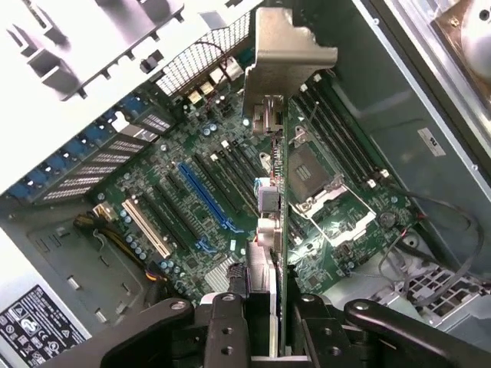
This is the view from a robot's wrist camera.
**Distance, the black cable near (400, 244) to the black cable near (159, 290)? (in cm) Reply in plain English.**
In the real scene, the black cable near (400, 244) and the black cable near (159, 290) are separated by 31.1 cm, point to point.

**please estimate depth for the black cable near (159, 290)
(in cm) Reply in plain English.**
Measured from the camera, the black cable near (159, 290) is 32.8 cm away.

